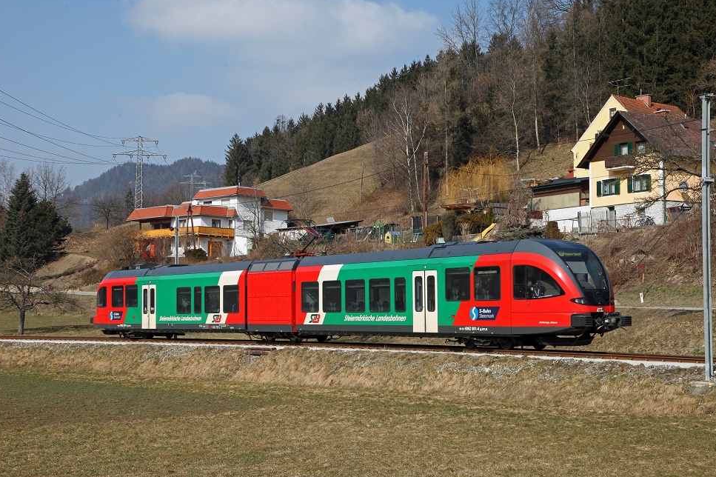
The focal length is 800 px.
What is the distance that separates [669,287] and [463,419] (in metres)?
27.8

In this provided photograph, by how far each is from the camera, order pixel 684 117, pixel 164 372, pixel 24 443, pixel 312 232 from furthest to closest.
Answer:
pixel 684 117 > pixel 312 232 > pixel 164 372 > pixel 24 443

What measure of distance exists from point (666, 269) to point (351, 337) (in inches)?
676

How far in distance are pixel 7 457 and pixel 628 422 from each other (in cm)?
1087

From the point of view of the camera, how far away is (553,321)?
67.5 ft

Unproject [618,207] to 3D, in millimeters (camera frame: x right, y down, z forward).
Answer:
(18692, -2256, 57670)

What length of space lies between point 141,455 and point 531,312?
11.5m

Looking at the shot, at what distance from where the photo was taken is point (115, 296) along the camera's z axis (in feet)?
119

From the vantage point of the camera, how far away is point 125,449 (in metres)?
13.6

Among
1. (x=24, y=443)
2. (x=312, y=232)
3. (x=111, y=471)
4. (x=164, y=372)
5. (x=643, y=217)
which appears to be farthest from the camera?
(x=643, y=217)

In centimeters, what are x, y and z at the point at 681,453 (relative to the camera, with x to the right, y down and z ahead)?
(489, 325, 1217)

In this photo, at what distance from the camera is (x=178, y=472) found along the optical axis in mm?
11648

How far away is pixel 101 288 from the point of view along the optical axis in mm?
37472

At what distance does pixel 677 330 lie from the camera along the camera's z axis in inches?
1095

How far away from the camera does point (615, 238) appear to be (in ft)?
155

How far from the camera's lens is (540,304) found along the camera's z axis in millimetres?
20869

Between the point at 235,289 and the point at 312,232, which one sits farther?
the point at 312,232

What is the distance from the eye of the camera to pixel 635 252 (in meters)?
43.8

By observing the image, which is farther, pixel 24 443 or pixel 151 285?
pixel 151 285

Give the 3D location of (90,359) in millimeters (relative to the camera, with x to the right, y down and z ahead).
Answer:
(-9984, 4522, 30098)

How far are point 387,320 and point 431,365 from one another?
13.6ft

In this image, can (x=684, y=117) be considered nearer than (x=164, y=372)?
No

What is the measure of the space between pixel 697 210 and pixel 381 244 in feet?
93.8
